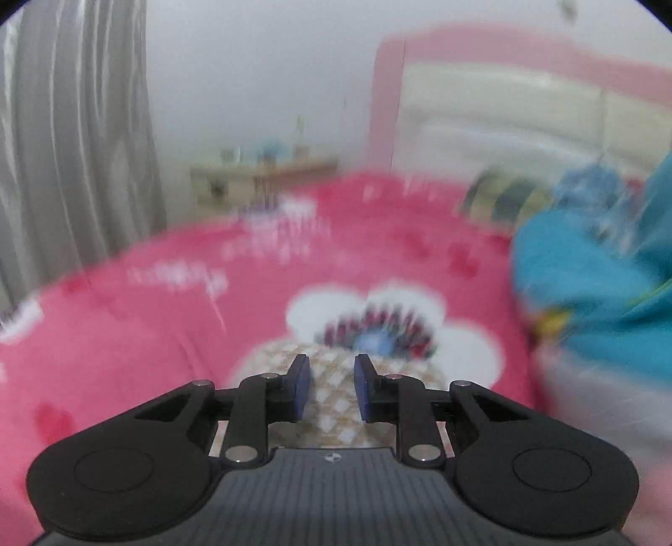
**Question:** Could you check if the surface at (x=229, y=272) is closer to the camera than 100 centimetres? Write 1 for yes and 0 for no.
**Answer:** 1

**Question:** Please tell me the depth of the surface at (x=135, y=100) as seen from the camera. Give it in cm. A rough figure will do. Write numbers in words.
**Answer:** Ninety-five centimetres.

**Question:** In the actual world, the surface at (x=135, y=100) is how far from the surface at (x=496, y=56), in cm? A rough figure will do. Write numbers in words.
**Answer:** One hundred thirty centimetres.

**Question:** Estimate how far from the lens the surface at (x=326, y=140) is. Give it in cm. A rough figure will do. Write numbers in words.
**Answer:** One hundred thirteen centimetres.

**Question:** distance camera the surface at (x=236, y=341)
Give it in cm. A rough figure will do. Write numbers in words.
**Answer:** Thirty centimetres.

**Question:** If you measured from the camera, how much farther would the surface at (x=286, y=70) be than the surface at (x=460, y=194), in cm? A rough figure will do. Write numbers in words.
**Answer:** Twenty-six centimetres.

**Question:** What depth would a depth sensor at the camera report for the surface at (x=496, y=56), in cm? A rough figure will do. Write numbers in words.
**Answer:** Sixty-four centimetres.

